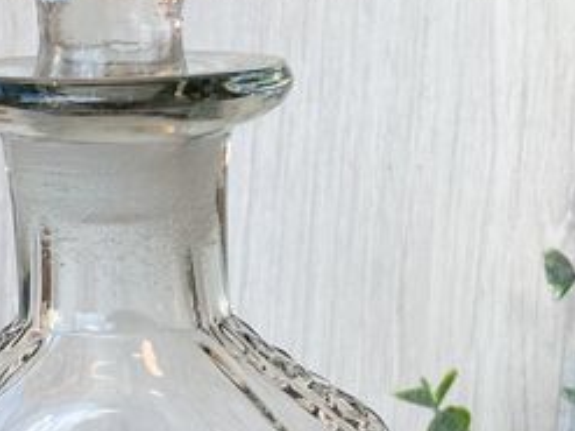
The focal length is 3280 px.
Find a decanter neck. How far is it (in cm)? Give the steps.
Location: (119, 231)
Edges: (15, 213), (222, 250)
Apparent size = √((222 - 15)² + (250 - 213)²) = 210 px
Physical size ≈ 3.6 cm
Depth = focal length · physical size / apparent size = 3280 · 3.6 / 210 = 56.2 cm
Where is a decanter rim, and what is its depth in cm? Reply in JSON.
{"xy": [119, 94], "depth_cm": 52.6}
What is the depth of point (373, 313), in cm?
71.5
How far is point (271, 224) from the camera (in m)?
0.72
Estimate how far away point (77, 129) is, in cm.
53.6
